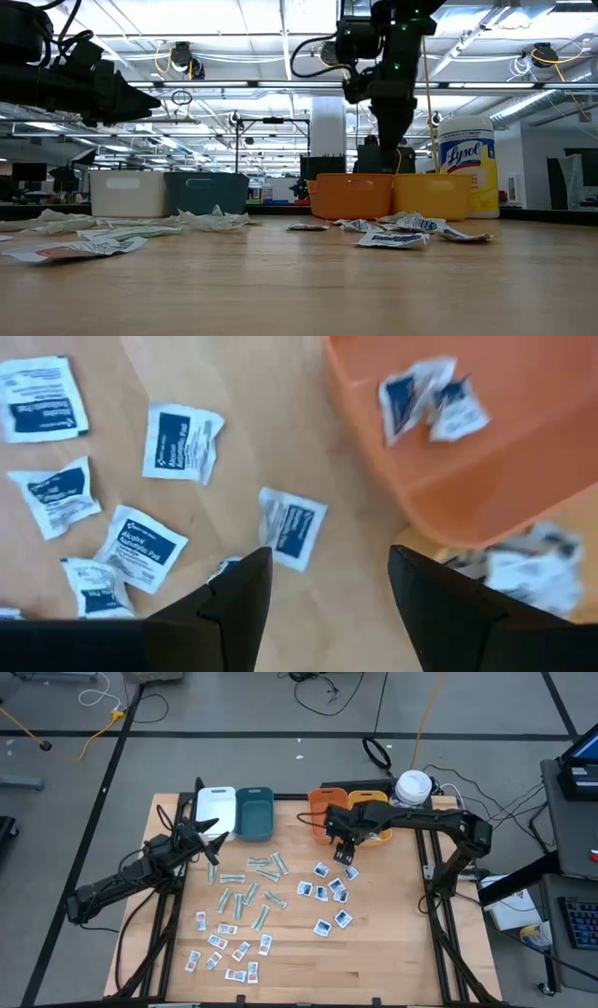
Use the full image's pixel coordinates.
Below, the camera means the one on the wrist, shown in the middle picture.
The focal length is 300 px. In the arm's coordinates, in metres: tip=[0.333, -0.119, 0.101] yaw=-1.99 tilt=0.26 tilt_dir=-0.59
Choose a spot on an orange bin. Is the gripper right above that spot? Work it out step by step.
Orange bin: at (524, 476)
Going straight down, the gripper lands at: (309, 517)
Offset right in the image ≈ 0.122 m
Offset up in the image ≈ 0.029 m
Image right, in the arm's axes = (cos(yaw), sin(yaw)) = (cos(-1.99), sin(-1.99)) = (-0.407, -0.913)
Image up, in the arm's axes = (-sin(yaw), cos(yaw)) = (0.913, -0.407)
Move = offset right × image right + offset up × image up = 0.122 × (-0.407, -0.913) + 0.029 × (0.913, -0.407) = (-0.023, -0.123) m
New position = tip + move = (0.333, -0.119) + (-0.023, -0.123) = (0.310, -0.242) m
Length of the move = √((-0.023)² + (-0.123)²) = 0.125 m
Lined up (within 0.02 m)? 0.125 ≥ 0.02, so no
